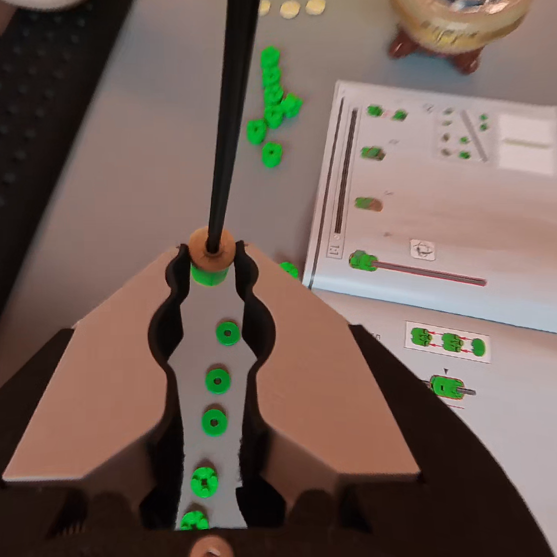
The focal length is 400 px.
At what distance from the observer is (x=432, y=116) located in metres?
0.35

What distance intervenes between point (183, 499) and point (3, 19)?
2.026 ft

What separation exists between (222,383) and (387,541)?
0.676 ft

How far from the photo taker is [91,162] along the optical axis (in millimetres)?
312

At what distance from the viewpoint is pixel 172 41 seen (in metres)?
0.37

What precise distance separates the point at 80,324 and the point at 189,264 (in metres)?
0.05

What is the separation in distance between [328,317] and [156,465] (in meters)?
0.05

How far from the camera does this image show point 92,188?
30.3cm

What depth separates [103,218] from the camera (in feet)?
0.96

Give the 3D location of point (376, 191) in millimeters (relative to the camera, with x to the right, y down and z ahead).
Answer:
(70, -65, 319)

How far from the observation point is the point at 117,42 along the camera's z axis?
0.36 metres

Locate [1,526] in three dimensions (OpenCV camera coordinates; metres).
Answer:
(-0.040, 0.035, 0.052)

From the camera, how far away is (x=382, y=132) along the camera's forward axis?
344 millimetres

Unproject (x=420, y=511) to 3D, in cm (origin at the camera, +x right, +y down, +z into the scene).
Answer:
(2.0, 3.4, 6.3)

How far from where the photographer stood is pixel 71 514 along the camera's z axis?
0.06 m

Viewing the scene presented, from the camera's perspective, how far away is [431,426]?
7.6 cm

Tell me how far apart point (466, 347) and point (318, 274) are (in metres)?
0.10
